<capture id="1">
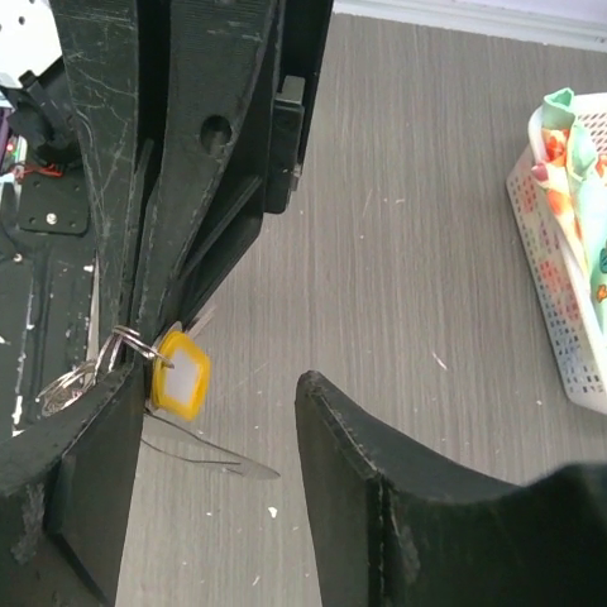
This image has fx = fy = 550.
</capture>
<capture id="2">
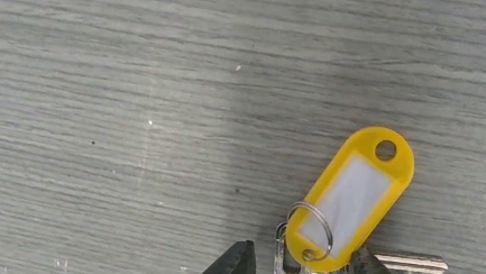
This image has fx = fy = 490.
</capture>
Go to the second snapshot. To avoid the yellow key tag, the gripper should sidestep left.
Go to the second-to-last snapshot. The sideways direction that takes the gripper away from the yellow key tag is right.
